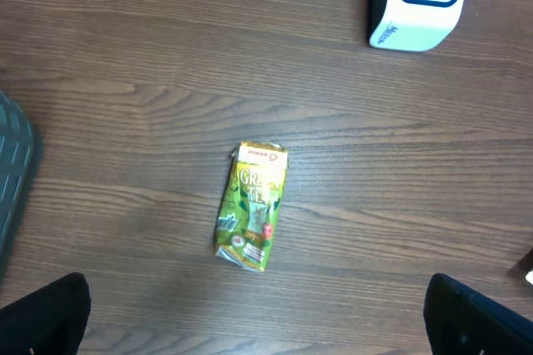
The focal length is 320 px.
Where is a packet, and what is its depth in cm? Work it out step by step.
Position in the image: (252, 200)
Opposite edges: (238, 264), (263, 143)
Size in the image = sqrt((263 - 238)**2 + (264 - 143)**2) = 124 px
Physical size ~ 13.1 cm
Distance from the camera = focal length * physical size / size in the image = 320 * 13.1 / 124 = 33.8 cm
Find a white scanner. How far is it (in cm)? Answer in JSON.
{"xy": [412, 24], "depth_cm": 36.5}
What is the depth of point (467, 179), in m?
0.412
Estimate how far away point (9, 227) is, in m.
0.318
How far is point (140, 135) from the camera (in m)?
0.378
